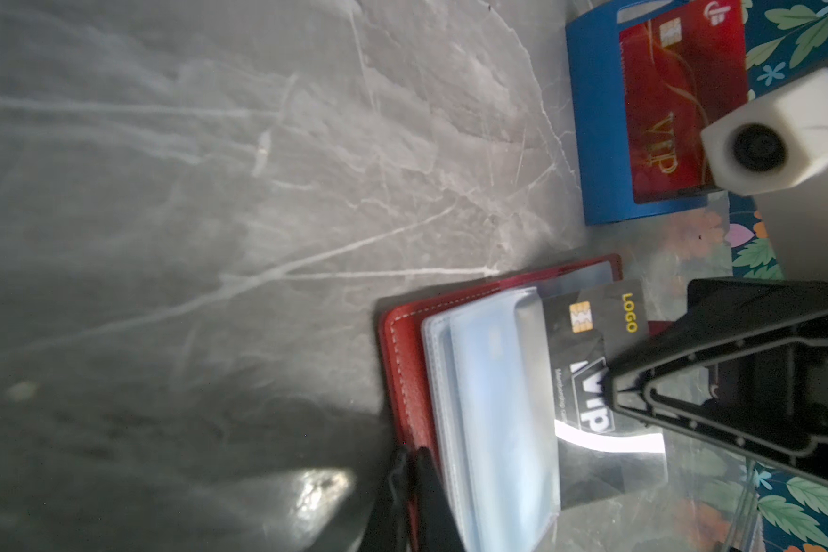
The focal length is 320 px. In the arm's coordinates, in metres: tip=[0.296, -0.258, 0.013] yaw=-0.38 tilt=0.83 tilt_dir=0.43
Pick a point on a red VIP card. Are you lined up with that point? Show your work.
Red VIP card: pixel (682, 52)
Going straight down, the gripper lands at: (411, 458)
Gap right in the picture ≈ 0.135 m
Gap up in the picture ≈ 0.163 m
Picture right, in the arm's axes = (cos(yaw), sin(yaw)) = (cos(-0.38), sin(-0.38)) = (0.929, -0.371)
Picture up, in the arm's axes = (-sin(yaw), cos(yaw)) = (0.371, 0.929)
Move = gap right × picture right + gap up × picture up = 0.135 × (0.929, -0.371) + 0.163 × (0.371, 0.929) = (0.186, 0.101) m
New position = tip + move = (0.296, -0.258) + (0.186, 0.101) = (0.482, -0.157) m
Distance to move = √(0.186² + 0.101²) = 0.212 m
Lined up (within 0.02 m)? 0.212 ≥ 0.02, so no
